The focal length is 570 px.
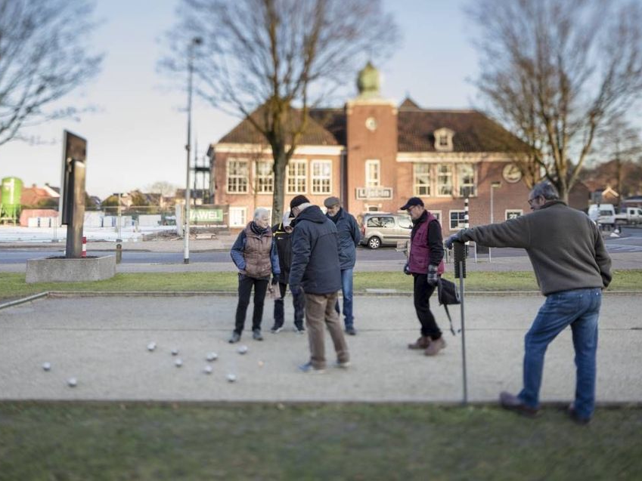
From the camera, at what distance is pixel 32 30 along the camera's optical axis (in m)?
17.4

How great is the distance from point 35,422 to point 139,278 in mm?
10906

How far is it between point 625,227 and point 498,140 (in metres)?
29.6

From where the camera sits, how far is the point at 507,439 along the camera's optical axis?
3.79m

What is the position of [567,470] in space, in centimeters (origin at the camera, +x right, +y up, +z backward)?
(142, -132, -331)

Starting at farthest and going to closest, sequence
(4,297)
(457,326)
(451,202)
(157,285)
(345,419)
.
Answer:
1. (451,202)
2. (157,285)
3. (4,297)
4. (457,326)
5. (345,419)

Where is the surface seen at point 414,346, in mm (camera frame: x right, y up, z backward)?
(1062, -1208, -6556)

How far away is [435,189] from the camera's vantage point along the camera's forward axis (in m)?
47.2

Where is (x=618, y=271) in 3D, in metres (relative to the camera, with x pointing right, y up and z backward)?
(8.18, -0.85, -15.87)

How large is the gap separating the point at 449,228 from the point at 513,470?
43.7m

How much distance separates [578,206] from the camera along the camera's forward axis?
2442 inches

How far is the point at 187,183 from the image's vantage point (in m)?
25.7

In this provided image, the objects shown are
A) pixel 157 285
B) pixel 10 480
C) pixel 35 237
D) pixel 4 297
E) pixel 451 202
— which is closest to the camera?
pixel 10 480

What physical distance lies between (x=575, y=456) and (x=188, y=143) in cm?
2523

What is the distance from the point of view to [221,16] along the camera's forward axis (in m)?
20.4

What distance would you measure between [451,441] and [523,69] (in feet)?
82.9

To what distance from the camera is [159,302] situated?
1040 cm

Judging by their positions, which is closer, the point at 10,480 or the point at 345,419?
the point at 10,480

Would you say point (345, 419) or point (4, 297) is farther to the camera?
point (4, 297)

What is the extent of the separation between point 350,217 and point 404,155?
40.0m

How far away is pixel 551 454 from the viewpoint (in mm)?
3554

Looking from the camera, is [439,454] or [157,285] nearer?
[439,454]

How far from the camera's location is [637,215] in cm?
6044
